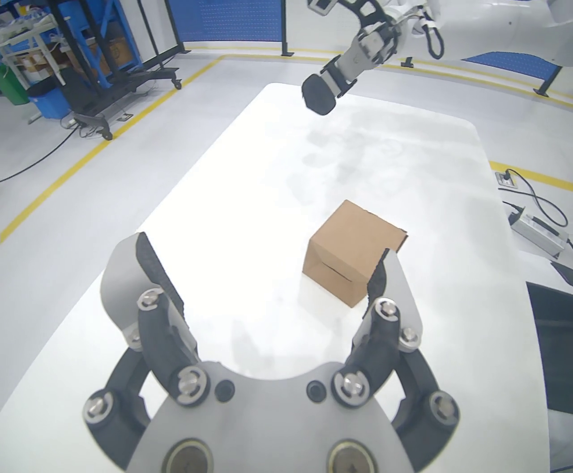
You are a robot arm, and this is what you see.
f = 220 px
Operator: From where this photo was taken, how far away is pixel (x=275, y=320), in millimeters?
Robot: It's 264 mm away.
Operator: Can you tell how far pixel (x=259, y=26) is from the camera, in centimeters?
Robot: Somewhere near 241.1 cm.
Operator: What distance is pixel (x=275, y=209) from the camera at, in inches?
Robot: Its depth is about 14.5 in.
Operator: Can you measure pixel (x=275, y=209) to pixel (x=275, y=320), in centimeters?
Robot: Somewhere around 18.2 cm.
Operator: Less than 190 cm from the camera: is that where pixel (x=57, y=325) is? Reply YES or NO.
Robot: YES.
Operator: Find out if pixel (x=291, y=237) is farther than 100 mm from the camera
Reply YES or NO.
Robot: YES.
